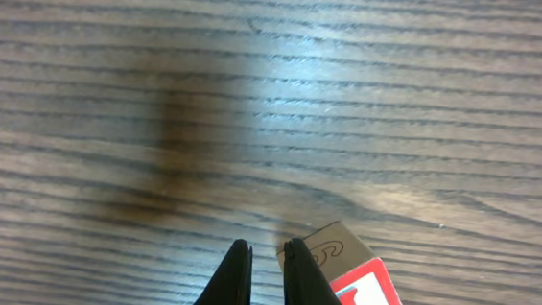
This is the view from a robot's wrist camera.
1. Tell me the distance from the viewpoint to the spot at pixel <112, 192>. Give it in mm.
109mm
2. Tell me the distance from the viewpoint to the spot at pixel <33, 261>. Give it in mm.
109mm
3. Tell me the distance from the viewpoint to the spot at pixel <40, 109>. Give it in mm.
102mm
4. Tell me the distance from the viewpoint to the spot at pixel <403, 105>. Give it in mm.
122mm
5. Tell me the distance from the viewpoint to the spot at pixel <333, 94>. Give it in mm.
117mm
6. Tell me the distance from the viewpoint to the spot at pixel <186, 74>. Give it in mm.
108mm
